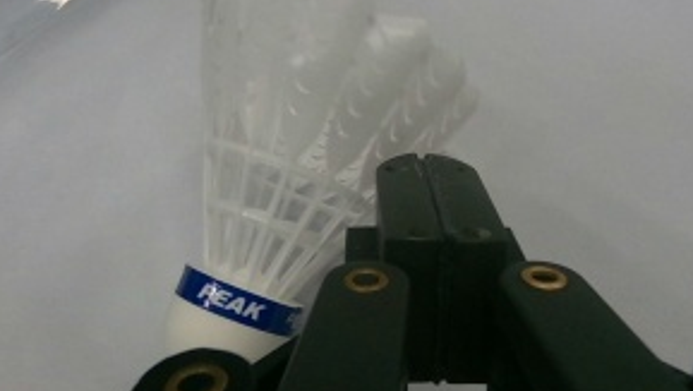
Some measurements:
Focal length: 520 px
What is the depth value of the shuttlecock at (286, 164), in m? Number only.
0.121
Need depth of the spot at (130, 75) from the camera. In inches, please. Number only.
6.6
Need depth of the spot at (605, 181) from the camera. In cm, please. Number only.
13.1
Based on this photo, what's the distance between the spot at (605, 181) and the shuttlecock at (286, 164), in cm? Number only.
8.2
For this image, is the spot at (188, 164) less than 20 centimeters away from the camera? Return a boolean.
True
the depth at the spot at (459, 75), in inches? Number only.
5.9
